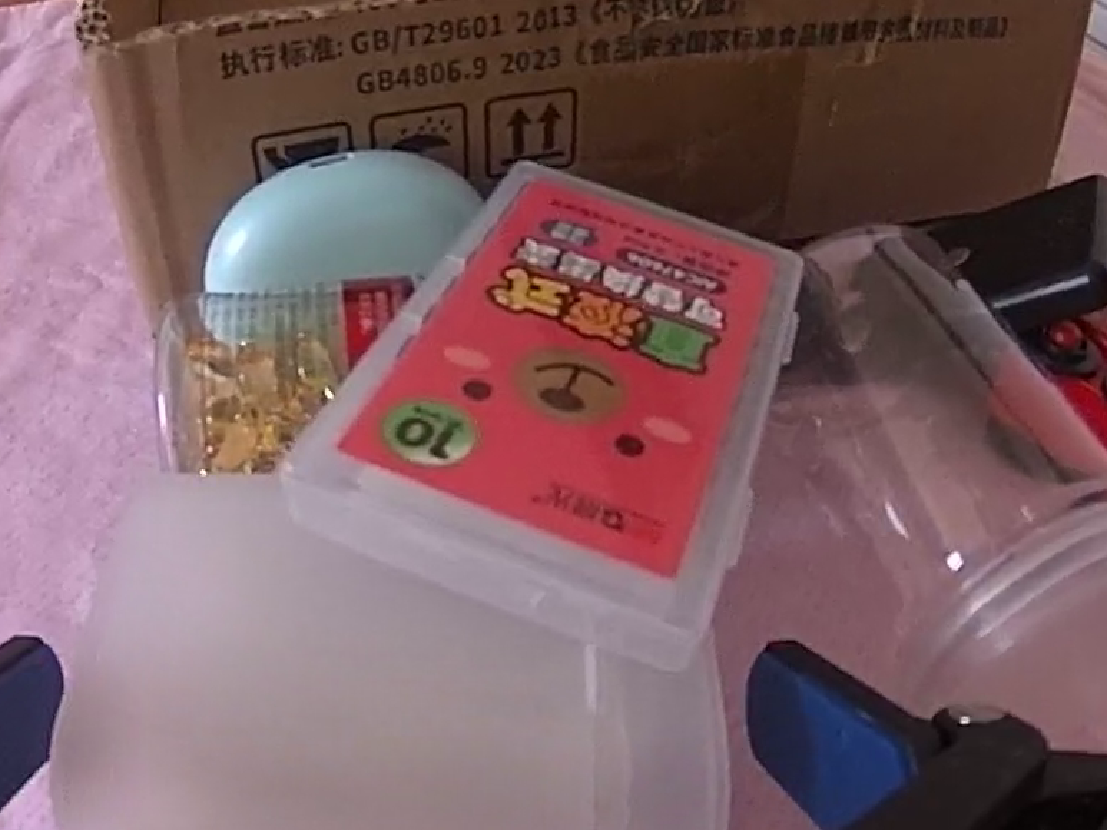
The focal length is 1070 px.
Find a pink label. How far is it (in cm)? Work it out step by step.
Pixel: (544, 420)
Edge pixels: (435, 307), (731, 421)
Size in the image = sqrt((731 - 435)^2 + (421 - 307)^2) = 317 px
True size ≈ 4.5 cm
Distance = focal length * true size / size in the image = 1070 * 4.5 / 317 = 15.2 cm
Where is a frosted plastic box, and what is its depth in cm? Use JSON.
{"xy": [381, 723], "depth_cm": 11.9}
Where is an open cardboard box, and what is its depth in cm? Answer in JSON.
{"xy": [566, 65], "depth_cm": 21.0}
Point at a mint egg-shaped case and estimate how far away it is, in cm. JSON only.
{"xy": [338, 219], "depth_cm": 20.0}
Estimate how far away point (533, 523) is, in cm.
12.5
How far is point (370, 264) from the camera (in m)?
0.202
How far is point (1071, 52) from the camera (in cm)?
23.4
